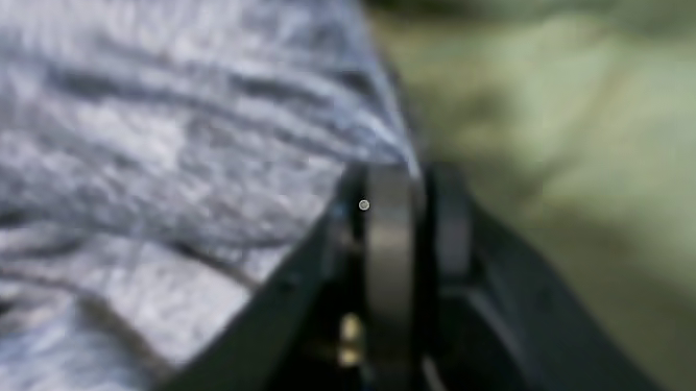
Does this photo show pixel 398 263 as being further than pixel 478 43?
No

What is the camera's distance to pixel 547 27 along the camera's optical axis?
12.6 centimetres

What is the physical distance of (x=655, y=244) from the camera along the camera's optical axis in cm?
11.1

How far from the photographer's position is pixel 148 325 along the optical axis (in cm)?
13.0

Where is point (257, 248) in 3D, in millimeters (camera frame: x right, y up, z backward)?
(-19, -12, -126)

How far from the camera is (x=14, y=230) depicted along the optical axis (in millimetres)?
146

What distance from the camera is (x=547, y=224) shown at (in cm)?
11.9

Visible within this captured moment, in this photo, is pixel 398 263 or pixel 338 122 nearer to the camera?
pixel 398 263

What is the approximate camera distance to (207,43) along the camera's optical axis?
13.4 cm

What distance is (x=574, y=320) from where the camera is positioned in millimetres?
72

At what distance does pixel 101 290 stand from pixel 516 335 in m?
0.102

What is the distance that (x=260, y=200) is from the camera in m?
0.123

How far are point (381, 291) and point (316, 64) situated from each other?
0.056 metres

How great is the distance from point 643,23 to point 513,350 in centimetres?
8.7

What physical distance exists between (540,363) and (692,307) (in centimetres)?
6.3

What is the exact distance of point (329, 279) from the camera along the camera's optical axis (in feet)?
0.282

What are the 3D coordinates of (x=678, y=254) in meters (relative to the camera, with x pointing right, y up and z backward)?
(0.068, -0.012, -0.110)

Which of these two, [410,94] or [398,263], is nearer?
[398,263]

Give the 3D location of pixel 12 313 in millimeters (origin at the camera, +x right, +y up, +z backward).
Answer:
(-77, -28, -140)

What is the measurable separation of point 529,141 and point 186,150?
7.5cm
